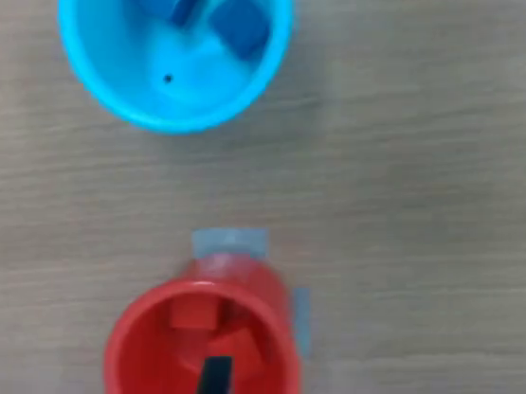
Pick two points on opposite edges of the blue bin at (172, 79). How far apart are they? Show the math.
Physical size ≈ 9.8 cm
Opposite edges: (62, 36), (289, 36)
Size in pixels = 289 − 62 = 227 px
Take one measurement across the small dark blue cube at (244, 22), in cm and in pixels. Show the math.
Physical size ≈ 2.4 cm
Opposite edges: (223, 42), (260, 9)
Size in pixels = √((260 − 223)² + (42 − 9)²) = 50 px
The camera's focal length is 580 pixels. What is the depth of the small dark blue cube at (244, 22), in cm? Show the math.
Distance from the camera = focal length × physical size / size in pixels = 580 × 2.4 / 50 = 27.8 cm
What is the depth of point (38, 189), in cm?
34.6
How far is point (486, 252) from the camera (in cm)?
33.1
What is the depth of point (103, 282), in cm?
35.3
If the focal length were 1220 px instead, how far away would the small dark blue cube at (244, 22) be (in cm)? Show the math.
Distance from the camera = focal length × physical size / size in pixels = 1220 × 2.4 / 50 = 58.6 cm
